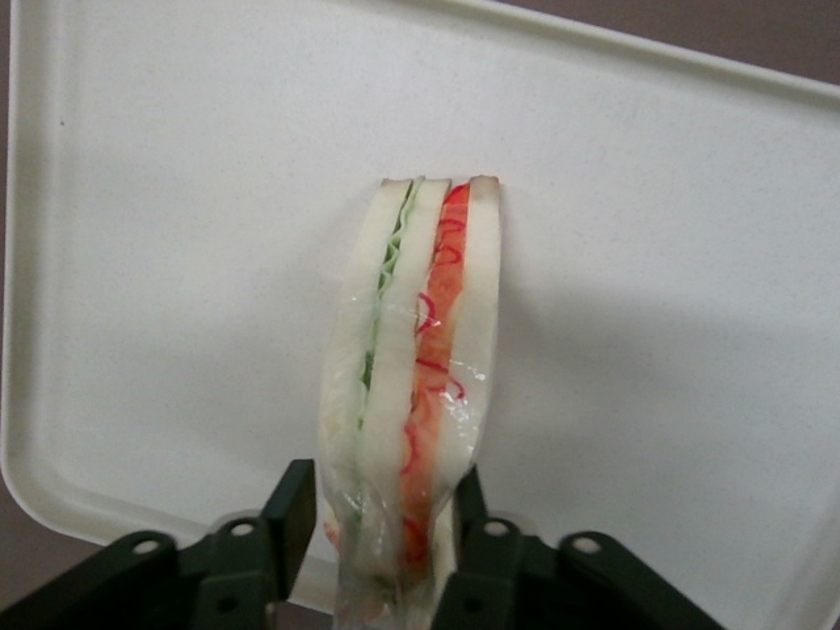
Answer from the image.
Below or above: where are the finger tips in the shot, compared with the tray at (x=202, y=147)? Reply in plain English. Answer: The finger tips appear below the tray at (x=202, y=147) in the shot.
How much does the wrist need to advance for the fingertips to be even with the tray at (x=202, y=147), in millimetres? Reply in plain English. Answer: The forward distance from the fingertips along the approach axis to the tray is 61 millimeters.
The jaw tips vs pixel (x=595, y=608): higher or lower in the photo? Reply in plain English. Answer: In the photo, the jaw tips appear higher than pixel (x=595, y=608).
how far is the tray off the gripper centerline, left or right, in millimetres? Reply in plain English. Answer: Seen from the wrist camera, the tray is offset from the fingertips by 77 millimeters to the left.
